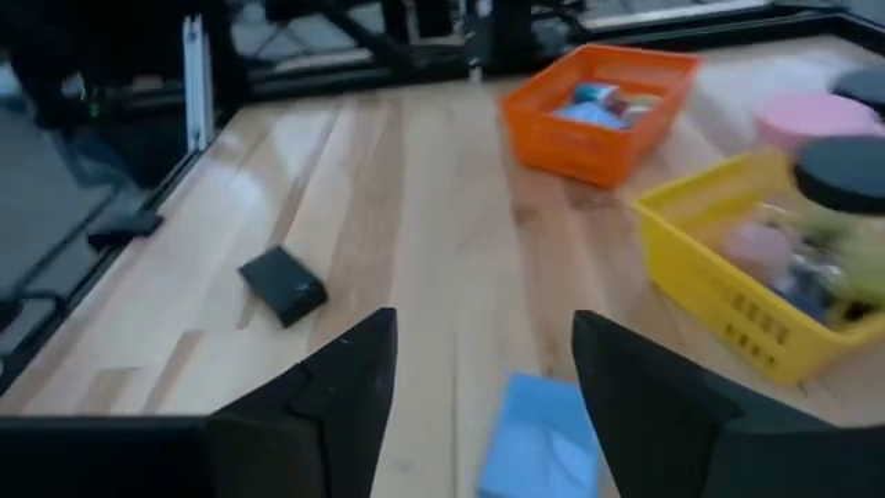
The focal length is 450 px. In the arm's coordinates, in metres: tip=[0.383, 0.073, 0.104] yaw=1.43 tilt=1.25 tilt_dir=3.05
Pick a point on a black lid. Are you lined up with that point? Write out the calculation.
Black lid: at (840, 161)
Spot straight below the gripper: below the image
Offset right in the image ≈ 0.141 m
Offset up in the image ≈ 0.083 m
Image right, in the arm's axes = (cos(yaw), sin(yaw)) = (cos(1.43), sin(1.43)) = (0.140, 0.990)
Image up, in the arm's axes = (-sin(yaw), cos(yaw)) = (-0.990, 0.140)
Move = offset right × image right + offset up × image up = 0.141 × (0.140, 0.990) + 0.083 × (-0.990, 0.140) = (-0.062, 0.151) m
Goal = tip + move = (0.383, 0.073) + (-0.062, 0.151) = (0.321, 0.224) m
Length of the move = √((-0.062)² + 0.151²) = 0.163 m
Lined up (within 0.02 m)? 0.163 ≥ 0.02, so no
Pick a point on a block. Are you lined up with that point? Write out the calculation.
Block: at (286, 288)
Spot straight below the gripper: below the image
Offset right in the image ≈ -0.125 m
Offset up in the image ≈ 0.132 m
Image right, in the arm's axes = (cos(yaw), sin(yaw)) = (cos(1.43), sin(1.43)) = (0.140, 0.990)
Image up, in the arm's axes = (-sin(yaw), cos(yaw)) = (-0.990, 0.140)
Move = offset right × image right + offset up × image up = -0.125 × (0.140, 0.990) + 0.132 × (-0.990, 0.140) = (-0.148, -0.105) m
Goal = tip + move = (0.383, 0.073) + (-0.148, -0.105) = (0.235, -0.032) m
Length of the move = √((-0.148)² + (-0.105)²) = 0.181 m
Lined up (within 0.02 m)? 0.181 ≥ 0.02, so no
